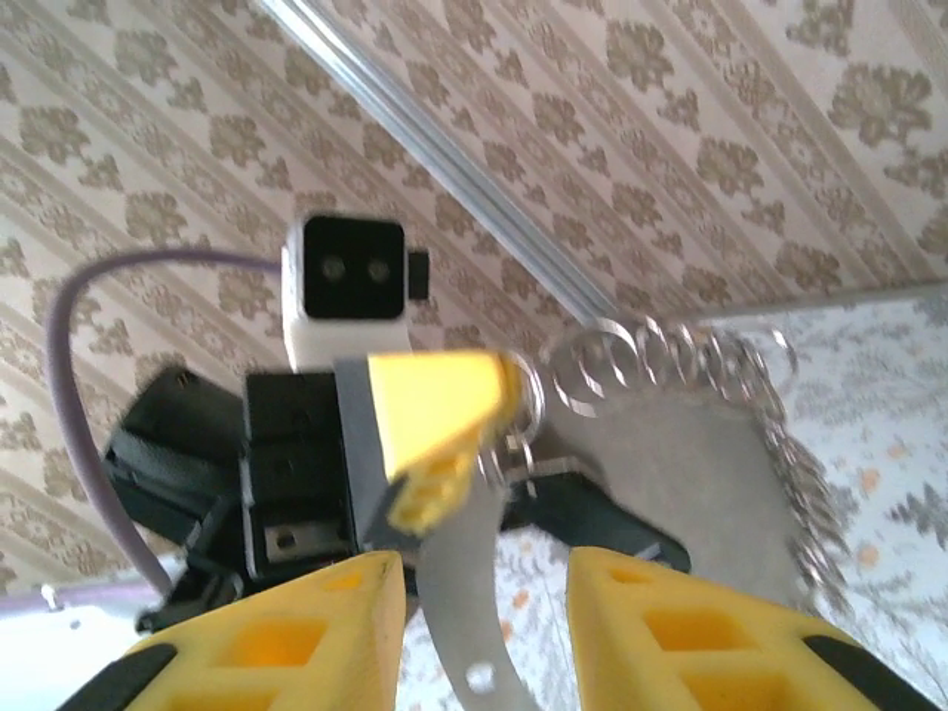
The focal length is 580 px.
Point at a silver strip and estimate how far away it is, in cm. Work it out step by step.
Position in the image: (307, 22)
Endpoints: (427, 168), (453, 142)
Size in the image = sqrt((453 - 427)^2 + (168 - 142)^2) = 37 px
Real size: about 5.2 cm
Depth = focal length * real size / size in the image = 580 * 5.2 / 37 = 81.5 cm
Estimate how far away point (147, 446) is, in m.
0.23
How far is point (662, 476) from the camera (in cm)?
15.5
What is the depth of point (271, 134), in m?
0.75
